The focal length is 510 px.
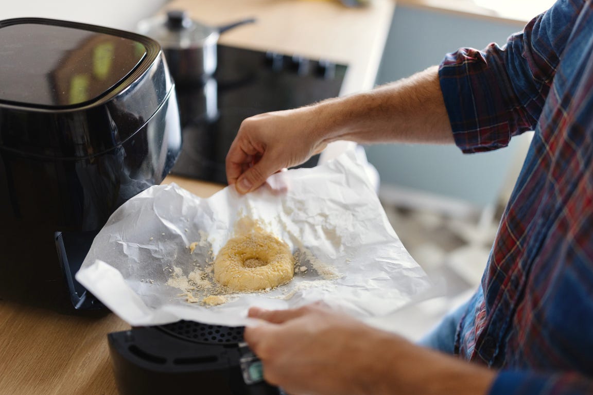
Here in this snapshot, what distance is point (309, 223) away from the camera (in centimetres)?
88

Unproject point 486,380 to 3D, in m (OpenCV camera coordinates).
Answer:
(0.18, 0.18, 0.50)

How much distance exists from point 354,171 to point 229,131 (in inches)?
16.0

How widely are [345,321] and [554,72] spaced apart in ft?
1.80

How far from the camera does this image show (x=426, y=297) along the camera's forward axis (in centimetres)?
64

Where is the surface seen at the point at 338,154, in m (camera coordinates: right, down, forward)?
(0.09, -0.09, 1.11)

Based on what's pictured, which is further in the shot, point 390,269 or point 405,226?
point 405,226

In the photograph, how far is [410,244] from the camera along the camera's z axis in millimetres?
2311

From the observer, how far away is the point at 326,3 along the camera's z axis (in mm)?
1831

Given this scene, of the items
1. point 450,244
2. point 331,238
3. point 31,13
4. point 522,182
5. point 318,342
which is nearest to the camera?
point 318,342

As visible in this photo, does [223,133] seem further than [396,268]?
Yes

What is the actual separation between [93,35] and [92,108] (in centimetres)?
22

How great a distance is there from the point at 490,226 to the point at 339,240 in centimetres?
184

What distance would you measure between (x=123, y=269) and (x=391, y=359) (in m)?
0.39

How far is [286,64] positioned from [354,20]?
401 millimetres

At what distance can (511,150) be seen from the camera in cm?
215

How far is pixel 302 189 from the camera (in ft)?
2.97

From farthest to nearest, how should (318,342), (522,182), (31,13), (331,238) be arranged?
(31,13) → (331,238) → (522,182) → (318,342)

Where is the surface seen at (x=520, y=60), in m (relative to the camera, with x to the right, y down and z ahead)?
(0.38, -0.23, 0.86)

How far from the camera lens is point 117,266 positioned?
0.70m

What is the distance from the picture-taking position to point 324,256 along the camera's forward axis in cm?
83

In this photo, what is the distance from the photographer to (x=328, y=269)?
793 mm

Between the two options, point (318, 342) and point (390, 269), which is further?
point (390, 269)
